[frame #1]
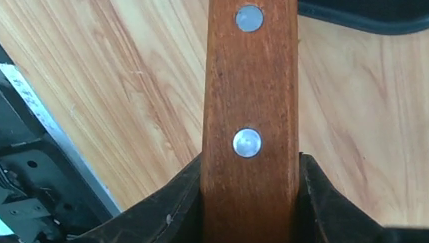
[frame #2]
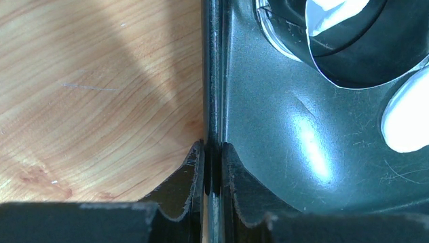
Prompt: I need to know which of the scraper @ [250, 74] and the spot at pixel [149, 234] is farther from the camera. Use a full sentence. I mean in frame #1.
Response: Of the pair the scraper @ [250, 74] and the spot at pixel [149, 234], the one farther out is the scraper @ [250, 74].

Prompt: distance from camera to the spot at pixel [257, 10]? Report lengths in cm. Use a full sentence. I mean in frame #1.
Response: The spot at pixel [257, 10] has a depth from the camera of 11.2 cm.

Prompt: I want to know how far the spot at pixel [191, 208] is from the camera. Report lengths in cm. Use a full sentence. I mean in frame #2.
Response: The z-distance from the camera to the spot at pixel [191, 208] is 7.6 cm.

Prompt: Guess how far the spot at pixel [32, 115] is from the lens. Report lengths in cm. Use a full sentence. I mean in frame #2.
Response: The scene depth at the spot at pixel [32, 115] is 12.3 cm.

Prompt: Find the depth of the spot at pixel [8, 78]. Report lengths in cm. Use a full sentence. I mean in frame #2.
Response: The spot at pixel [8, 78] has a depth from the camera of 11.3 cm.

